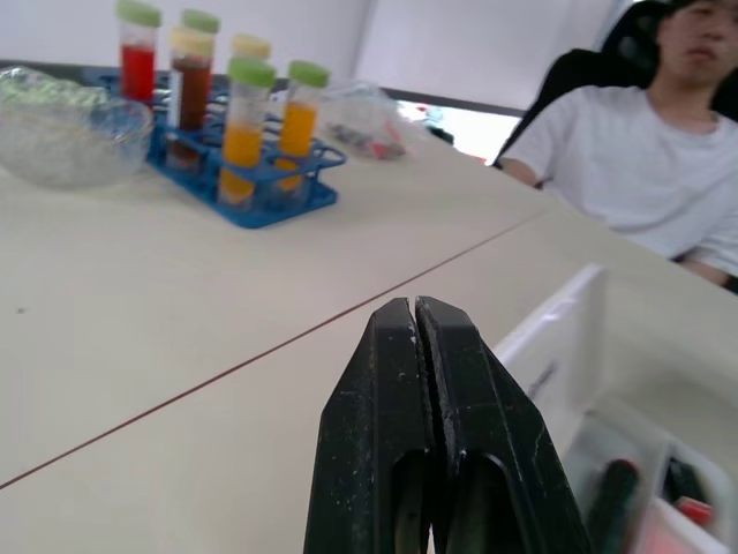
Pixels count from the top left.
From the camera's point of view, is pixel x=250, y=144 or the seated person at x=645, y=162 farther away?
The seated person at x=645, y=162
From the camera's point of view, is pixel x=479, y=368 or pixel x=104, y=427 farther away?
Pixel x=104, y=427
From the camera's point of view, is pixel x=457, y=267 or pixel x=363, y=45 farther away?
Pixel x=363, y=45
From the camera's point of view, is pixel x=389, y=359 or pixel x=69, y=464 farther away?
Pixel x=69, y=464
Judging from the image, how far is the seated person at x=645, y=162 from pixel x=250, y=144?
0.788 m
